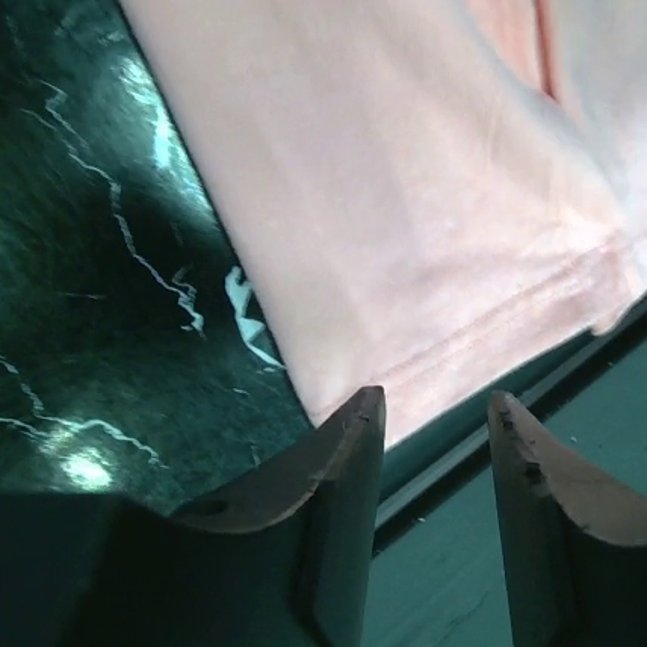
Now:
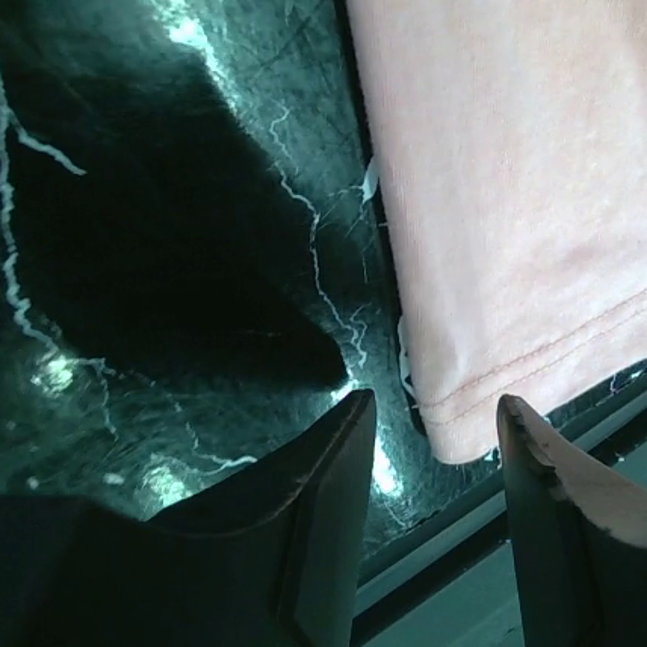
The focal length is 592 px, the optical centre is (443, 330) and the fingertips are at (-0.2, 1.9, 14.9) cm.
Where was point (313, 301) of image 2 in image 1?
[129, 264]
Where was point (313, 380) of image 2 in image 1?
[149, 342]
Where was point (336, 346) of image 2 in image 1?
[166, 309]
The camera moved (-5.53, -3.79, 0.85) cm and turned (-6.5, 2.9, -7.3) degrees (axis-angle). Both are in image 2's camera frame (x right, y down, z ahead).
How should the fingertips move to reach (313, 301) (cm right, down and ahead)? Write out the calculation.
Same point in image 1: (129, 264)
Lens distortion: small
With the camera's turn undone = (129, 264) rotated by (6.5, -2.9, 7.3) degrees = (98, 148)
Disparity in x = 98 - 313 = -215 px
Pixels from centre = 98 - 443 = -345 px
Depth = (focal length * move right - pixels from centre * move ahead) / disparity = (592 * (-5.53) - (-345) * 0.85) / (-215) = (-3273.76 - (-293.25)) / (-215) = -2980.51 / (-215) = 13.9 cm
Right of the camera = (x - centre x) * depth / focal length = (313 - 443) * 13.9 / 592 = -3.1 cm
Down from the camera = (y - centre y) * depth / focal length = (301 - 330) * 13.9 / 592 = -0.7 cm
Offset = (right, down, depth) - fingertips = (-3.1, -0.7, 13.9) - (-0.2, 1.9, 14.9) = (-2.9, -2.6, -1.0) cm
Between the fingers? no
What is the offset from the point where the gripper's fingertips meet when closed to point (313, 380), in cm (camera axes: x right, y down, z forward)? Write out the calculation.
Same point in image 1: (149, 342)
Lens distortion: small
With the camera's turn undone = (149, 342) rotated by (6.5, -2.9, 7.3) degrees = (113, 233)
Disparity in x = 113 - 313 = -200 px
Pixels from centre = 113 - 443 = -330 px
Depth = (focal length * move right - pixels from centre * move ahead) / disparity = (592 * (-5.53) - (-330) * 0.85) / (-200) = (-3273.76 - (-280.5)) / (-200) = -2993.26 / (-200) = 15.0 cm
Right of the camera = (x - centre x) * depth / focal length = (313 - 443) * 15.0 / 592 = -3.3 cm
Down from the camera = (y - centre y) * depth / focal length = (380 - 330) * 15.0 / 592 = 1.3 cm
Offset = (right, down, depth) - fingertips = (-3.3, 1.3, 15.0) - (-0.2, 1.9, 14.9) = (-3.1, -0.6, 0.1) cm
Between the fingers? maybe
